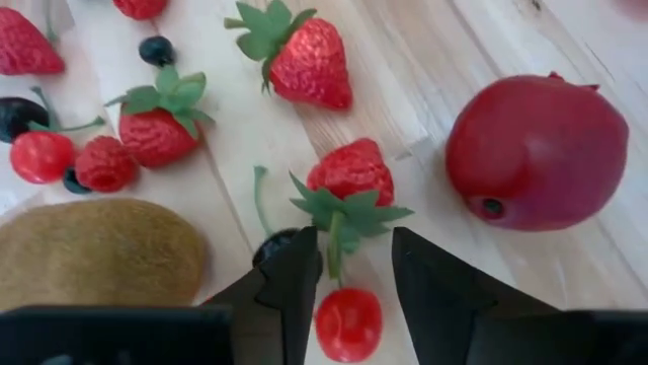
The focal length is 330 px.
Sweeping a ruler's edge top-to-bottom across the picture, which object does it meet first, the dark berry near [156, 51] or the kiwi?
the dark berry
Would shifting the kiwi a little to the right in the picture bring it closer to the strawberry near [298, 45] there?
yes
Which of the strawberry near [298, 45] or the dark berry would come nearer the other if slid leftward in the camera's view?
the strawberry
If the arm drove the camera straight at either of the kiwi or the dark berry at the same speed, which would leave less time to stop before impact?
the kiwi
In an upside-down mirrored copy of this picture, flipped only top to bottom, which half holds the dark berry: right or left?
left
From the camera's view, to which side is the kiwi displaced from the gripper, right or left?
left
